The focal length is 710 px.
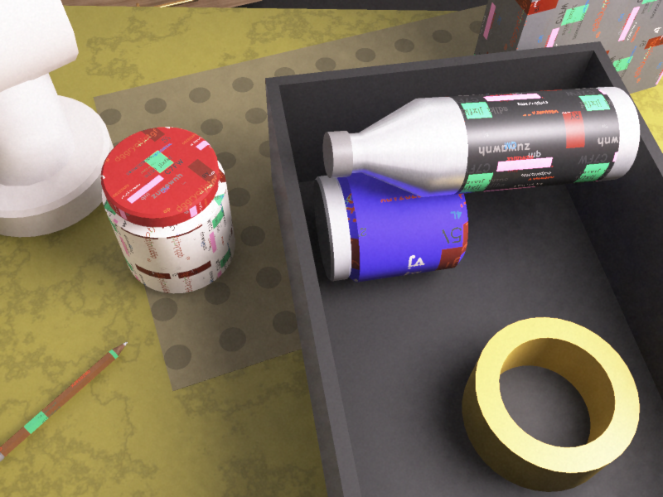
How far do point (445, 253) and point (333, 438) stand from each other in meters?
0.189

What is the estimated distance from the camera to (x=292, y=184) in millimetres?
466

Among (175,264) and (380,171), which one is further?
(175,264)

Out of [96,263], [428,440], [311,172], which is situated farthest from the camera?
[311,172]

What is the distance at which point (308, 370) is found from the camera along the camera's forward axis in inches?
19.31

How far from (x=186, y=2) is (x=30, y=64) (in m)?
1.473

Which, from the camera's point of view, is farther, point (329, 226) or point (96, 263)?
point (96, 263)

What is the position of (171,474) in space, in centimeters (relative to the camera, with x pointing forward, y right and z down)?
(48.2, -10.9, 15.3)

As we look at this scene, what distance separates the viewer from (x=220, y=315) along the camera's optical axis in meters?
0.547

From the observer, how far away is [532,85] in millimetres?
565

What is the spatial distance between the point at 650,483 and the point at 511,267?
18.4cm

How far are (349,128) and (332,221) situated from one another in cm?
10.4

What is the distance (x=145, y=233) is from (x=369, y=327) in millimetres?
180

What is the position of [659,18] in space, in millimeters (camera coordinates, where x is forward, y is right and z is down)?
(605, 278, -195)

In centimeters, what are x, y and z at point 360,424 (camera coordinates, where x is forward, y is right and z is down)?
(50.1, 2.0, 12.4)

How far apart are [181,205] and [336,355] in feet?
0.523

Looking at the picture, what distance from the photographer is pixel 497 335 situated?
1.601 ft

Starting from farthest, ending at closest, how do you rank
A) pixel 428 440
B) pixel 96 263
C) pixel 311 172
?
pixel 311 172 → pixel 96 263 → pixel 428 440

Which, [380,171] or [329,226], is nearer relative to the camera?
[380,171]

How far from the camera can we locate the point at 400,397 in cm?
51.3

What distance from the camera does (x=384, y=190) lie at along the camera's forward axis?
50.4 centimetres

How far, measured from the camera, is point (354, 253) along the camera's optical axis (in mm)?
505

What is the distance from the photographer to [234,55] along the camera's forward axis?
0.701 metres
